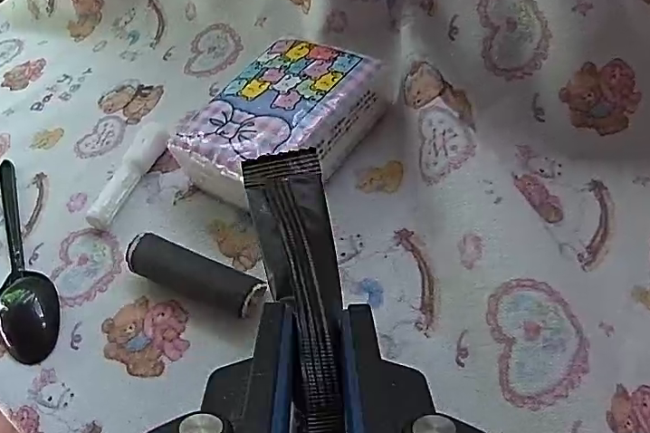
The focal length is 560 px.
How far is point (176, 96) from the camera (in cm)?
26.1
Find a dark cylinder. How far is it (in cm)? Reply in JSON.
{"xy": [195, 287], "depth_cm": 17.7}
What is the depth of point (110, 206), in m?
0.211
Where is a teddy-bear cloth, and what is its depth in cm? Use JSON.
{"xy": [634, 110], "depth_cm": 18.3}
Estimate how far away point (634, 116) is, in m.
0.185
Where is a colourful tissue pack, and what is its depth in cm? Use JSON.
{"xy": [285, 120], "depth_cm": 19.2}
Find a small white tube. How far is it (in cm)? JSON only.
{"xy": [129, 183], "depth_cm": 22.0}
